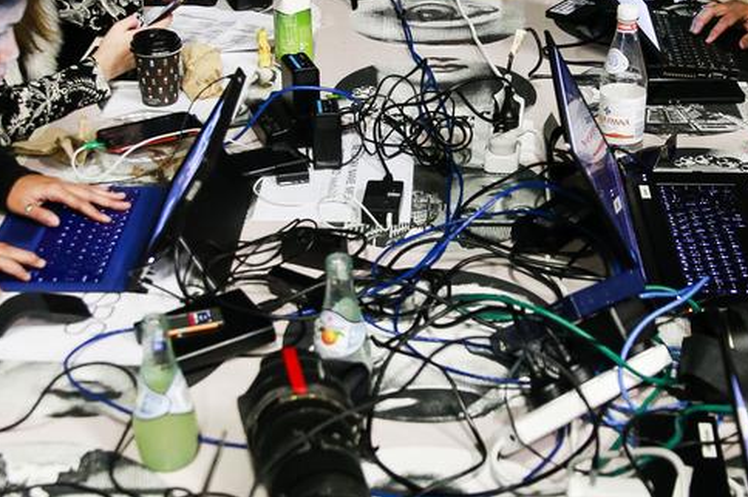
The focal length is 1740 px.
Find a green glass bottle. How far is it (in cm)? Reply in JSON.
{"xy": [163, 403], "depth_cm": 152.4}
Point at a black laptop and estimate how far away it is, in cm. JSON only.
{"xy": [700, 219], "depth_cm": 193.4}
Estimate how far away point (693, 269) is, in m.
1.840
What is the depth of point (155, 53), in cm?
216.7
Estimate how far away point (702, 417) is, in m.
1.613
